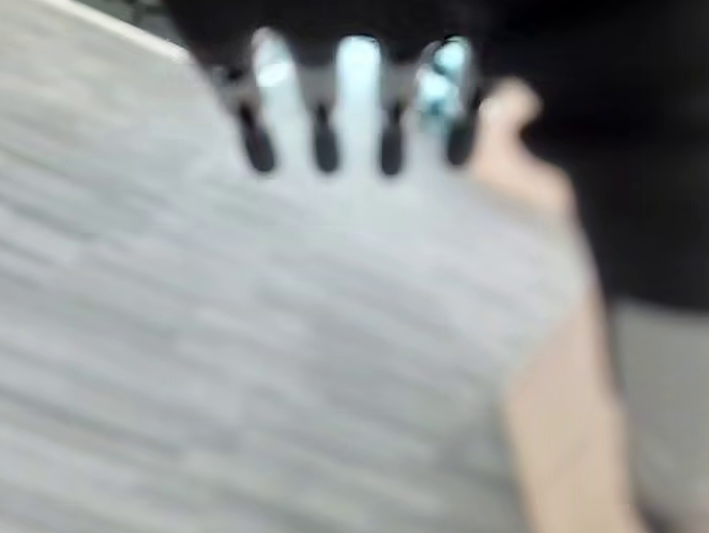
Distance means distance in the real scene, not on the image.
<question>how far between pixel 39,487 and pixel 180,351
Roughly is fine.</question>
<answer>Approximately 251 mm.</answer>
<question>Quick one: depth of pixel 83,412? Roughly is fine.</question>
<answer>Approximately 550 mm.</answer>
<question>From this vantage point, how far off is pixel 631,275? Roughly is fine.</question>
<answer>Approximately 91 mm.</answer>
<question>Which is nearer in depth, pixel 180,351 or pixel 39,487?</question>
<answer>Pixel 39,487.</answer>
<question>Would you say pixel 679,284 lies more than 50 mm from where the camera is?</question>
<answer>Yes.</answer>
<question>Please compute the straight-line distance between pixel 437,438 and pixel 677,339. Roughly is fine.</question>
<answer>Approximately 691 mm.</answer>
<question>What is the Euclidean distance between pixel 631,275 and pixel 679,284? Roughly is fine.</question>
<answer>Approximately 10 mm.</answer>
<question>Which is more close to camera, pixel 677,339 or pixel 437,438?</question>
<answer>Pixel 677,339.</answer>
